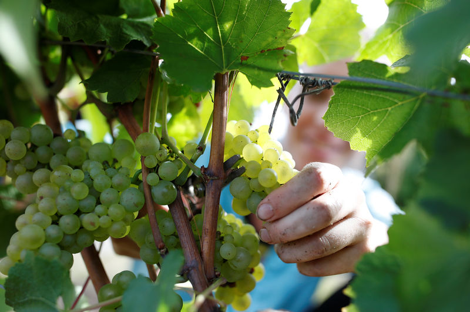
Operator: Tell me the width of the bunch of green grapes at (256, 164) in the real world. Roughly is fine.
Robot: About 3 inches.
Operator: From the large green leaf at (370, 108), how far is the bunch of green grapes at (256, 164)? Roughly is fine.
Robot: The distance is about 4 inches.
Operator: At what distance from the camera does the brown vine branch at (215, 171) appear? Roughly is fine.
Robot: The depth is 15 inches.
Operator: Give me the direct distance from the shaded leaf at (120, 77) to the brown vine branch at (215, 171). Roughly is fine.
Robot: Around 5 inches.
Operator: I'd like the distance from the camera to the large green leaf at (370, 108). Roughly is fine.
Robot: It's 15 inches away.
